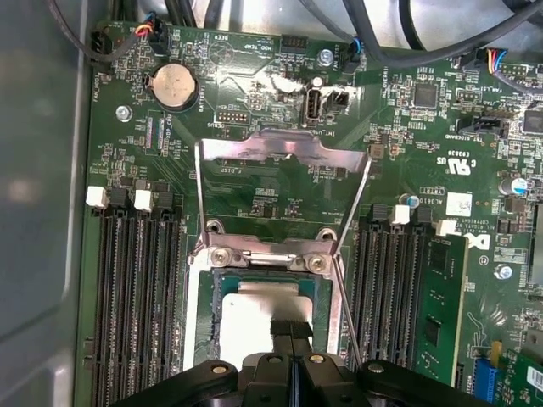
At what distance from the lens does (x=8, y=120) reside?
0.114 m

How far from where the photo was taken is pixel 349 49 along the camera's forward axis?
0.150 meters

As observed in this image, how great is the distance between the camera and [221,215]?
166 millimetres

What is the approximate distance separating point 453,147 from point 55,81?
18.7 centimetres

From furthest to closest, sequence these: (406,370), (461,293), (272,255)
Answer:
(272,255)
(461,293)
(406,370)

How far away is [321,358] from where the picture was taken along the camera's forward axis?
4.55 inches

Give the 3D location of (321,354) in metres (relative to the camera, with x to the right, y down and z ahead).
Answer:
(0.018, 0.052, 0.119)

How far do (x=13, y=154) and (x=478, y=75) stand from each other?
20.9 cm

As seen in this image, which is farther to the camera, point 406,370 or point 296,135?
point 296,135

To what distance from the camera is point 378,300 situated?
168 mm

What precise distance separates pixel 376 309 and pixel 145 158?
0.137 m

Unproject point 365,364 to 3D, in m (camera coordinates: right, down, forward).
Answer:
(0.031, 0.052, 0.110)

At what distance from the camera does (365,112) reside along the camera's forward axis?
16.7 cm

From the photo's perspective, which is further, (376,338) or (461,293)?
(376,338)

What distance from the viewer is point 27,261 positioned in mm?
129

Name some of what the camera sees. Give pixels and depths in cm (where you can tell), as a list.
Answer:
- cpu [250,326]: 15.5 cm
- green motherboard [279,182]: 16.7 cm
- thin lever wire [346,306]

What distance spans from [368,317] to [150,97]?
0.153 m

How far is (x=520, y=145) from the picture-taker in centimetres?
17.1
